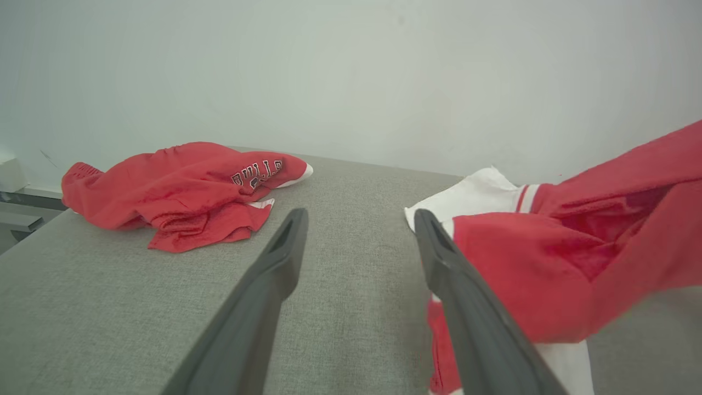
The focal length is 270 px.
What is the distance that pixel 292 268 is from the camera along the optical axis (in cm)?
8.7

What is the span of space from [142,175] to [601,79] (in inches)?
34.78

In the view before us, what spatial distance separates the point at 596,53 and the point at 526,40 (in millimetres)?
171

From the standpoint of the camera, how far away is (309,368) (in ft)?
0.587

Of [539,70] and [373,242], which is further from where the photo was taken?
[539,70]

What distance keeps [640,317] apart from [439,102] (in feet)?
1.614

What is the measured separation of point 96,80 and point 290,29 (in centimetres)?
46.6

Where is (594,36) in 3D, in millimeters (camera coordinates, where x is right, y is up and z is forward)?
(521, 328, 542)

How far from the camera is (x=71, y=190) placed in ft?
0.882

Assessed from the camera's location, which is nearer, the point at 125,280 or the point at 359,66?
the point at 125,280

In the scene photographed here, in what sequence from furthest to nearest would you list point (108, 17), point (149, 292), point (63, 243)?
1. point (108, 17)
2. point (63, 243)
3. point (149, 292)

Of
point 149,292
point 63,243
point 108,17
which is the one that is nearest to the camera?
point 149,292

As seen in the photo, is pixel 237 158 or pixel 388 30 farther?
pixel 388 30

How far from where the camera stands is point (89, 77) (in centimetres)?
58.2

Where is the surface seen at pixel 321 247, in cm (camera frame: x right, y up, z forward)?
(-2.8, -5.7, 26.6)

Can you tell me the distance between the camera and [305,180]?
0.379 meters

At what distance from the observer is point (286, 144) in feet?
2.142

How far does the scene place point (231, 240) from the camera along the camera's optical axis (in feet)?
0.842

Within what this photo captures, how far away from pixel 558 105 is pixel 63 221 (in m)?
0.888

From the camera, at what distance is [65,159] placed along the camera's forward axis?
0.673 meters

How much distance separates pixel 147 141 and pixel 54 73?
24.9cm

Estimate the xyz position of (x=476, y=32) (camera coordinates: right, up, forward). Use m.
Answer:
(0.261, 0.323, 0.541)

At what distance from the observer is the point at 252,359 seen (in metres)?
0.061
